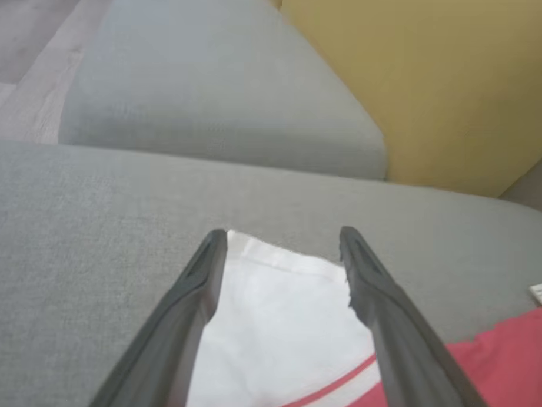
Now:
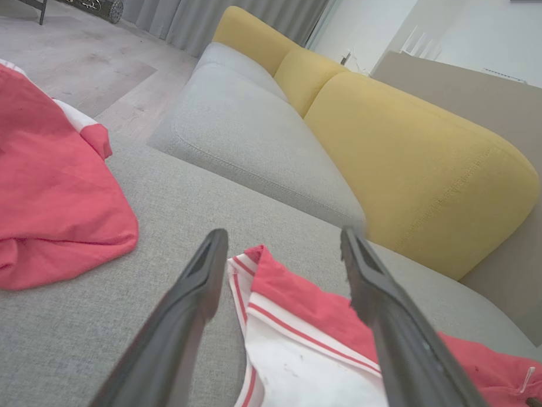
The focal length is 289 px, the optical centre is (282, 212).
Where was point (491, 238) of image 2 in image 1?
out of view
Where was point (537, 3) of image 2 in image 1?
out of view
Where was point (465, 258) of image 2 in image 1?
[515, 168]
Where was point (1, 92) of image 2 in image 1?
out of view
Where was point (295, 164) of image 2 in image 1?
[275, 92]
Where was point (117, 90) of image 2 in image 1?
[42, 33]
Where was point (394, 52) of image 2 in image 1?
out of view
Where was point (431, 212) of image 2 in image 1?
[474, 120]
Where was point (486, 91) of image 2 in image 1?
out of view
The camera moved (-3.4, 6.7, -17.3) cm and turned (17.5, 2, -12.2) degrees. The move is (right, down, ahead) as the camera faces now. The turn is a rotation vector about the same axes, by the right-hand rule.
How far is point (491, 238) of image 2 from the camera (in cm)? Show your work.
In image 1: out of view, so can't triangulate
Depth ≈ 74.2 cm
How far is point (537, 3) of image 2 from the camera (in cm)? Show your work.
In image 1: out of view, so can't triangulate
Depth ≈ 123.9 cm
